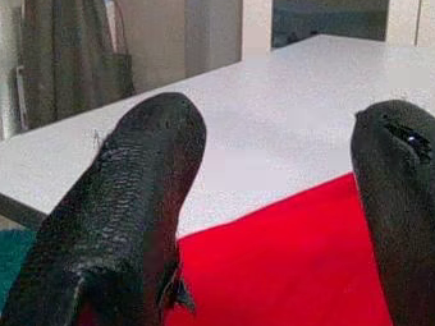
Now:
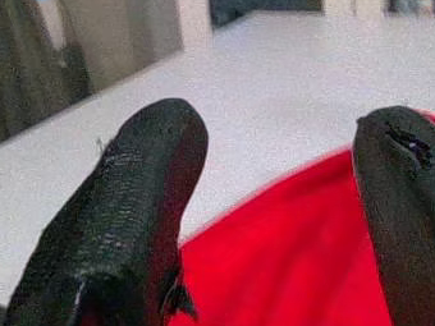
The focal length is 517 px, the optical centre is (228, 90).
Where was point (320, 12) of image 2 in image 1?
[382, 42]
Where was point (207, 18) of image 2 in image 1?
[269, 38]
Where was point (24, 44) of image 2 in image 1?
[87, 42]
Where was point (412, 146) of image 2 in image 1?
on the gripper
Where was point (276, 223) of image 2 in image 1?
hidden
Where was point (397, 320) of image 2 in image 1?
on the gripper
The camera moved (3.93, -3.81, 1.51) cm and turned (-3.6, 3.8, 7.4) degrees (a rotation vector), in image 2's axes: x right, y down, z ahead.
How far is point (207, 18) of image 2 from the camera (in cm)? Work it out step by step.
Same point in image 1: (269, 38)
Lens distortion: small
Without the rotation = (269, 38) rotated by (3.6, -3.8, -7.4) degrees = (226, 3)
Parallax in x = 226 − 207 = 19 px
Pixels from centre = 226 − 228 = -2 px
Depth = (focal length × move right − pixels from centre × move ahead) / parallax = (517 × 3.93 − (-2) × 1.51) / 19 = (2031.81 − (-3.02)) / 19 = 2034.83 / 19 = 107.1 cm
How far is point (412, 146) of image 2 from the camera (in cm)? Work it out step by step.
Same point in image 1: it moves with the camera, so can't triangulate
Depth by eye ≈ 7.6 cm
